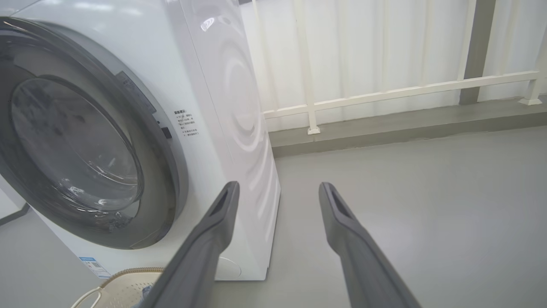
Input: camera to the surface at (102, 78) distance pls
Give it in mm.
Output: 303
Input: I need to know if the surface at (482, 294) is closer than 280 millimetres to the camera. Answer yes or no.
Output: No
Input: Tell me how far into the scene the surface at (190, 89) sits, measured from the camera. Give it in mm.
Output: 344
Input: How far back from the lens is the surface at (331, 74) in mm?
Output: 1265
Input: I want the one farther from the camera, the surface at (348, 63) or the surface at (59, 155).
Output: surface at (348, 63)
Input: Quick check: how far is the surface at (102, 78) from the surface at (482, 294) in mm?
Output: 849
